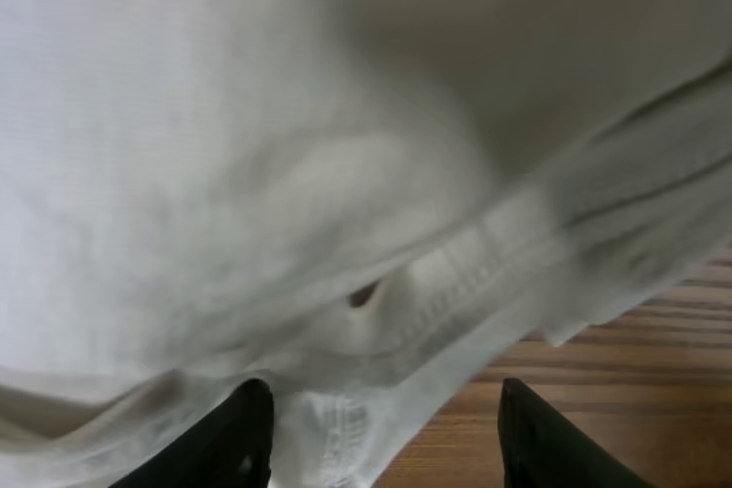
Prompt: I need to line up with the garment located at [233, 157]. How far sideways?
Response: left by 1.5 inches

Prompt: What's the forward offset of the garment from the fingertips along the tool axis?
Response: approximately 1.5 inches

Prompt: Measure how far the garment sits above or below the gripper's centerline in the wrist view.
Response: up by 1.7 inches

